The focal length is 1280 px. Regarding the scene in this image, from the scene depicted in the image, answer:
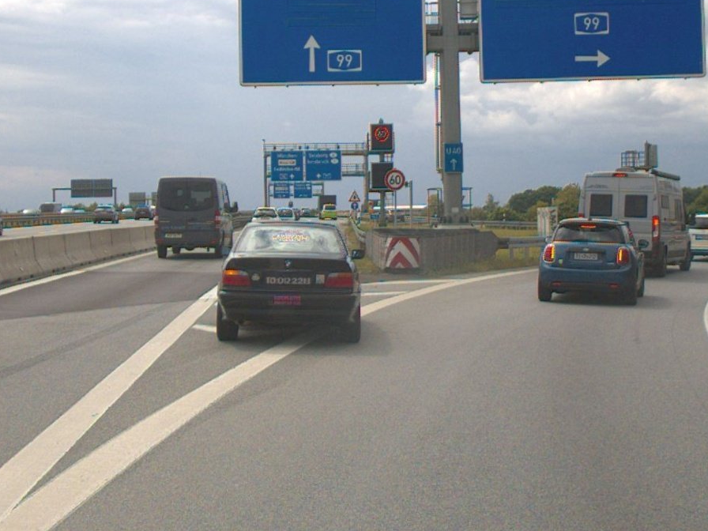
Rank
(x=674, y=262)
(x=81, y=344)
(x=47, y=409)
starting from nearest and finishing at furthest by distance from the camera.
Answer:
(x=47, y=409) < (x=81, y=344) < (x=674, y=262)

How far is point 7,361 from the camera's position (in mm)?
12557

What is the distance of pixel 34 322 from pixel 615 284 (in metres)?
10.2

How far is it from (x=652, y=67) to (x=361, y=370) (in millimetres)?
29721

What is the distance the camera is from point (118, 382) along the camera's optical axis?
11.1 meters

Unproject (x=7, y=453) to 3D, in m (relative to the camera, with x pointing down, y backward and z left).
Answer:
(1.12, -7.95, 2.17)

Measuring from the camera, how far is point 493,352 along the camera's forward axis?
14051 mm

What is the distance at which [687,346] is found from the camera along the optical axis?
605 inches

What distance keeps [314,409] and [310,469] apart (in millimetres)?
2257

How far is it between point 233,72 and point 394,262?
12.0 metres

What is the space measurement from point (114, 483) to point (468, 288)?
761 inches

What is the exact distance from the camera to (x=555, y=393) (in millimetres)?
11031

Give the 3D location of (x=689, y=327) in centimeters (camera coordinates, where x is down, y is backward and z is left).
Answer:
(81, -1801, -465)

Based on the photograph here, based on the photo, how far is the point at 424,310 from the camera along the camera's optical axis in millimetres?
19811

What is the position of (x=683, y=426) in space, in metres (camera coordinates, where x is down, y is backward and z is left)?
(1.12, -9.49, -2.40)

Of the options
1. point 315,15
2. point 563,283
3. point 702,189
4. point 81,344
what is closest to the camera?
point 81,344

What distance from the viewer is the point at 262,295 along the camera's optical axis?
1384cm

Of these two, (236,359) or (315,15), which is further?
(315,15)

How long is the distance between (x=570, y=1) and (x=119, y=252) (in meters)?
15.7

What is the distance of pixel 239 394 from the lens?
34.7ft

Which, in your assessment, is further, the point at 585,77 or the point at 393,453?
the point at 585,77

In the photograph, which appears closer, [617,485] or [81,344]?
[617,485]

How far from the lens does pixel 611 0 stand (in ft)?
130
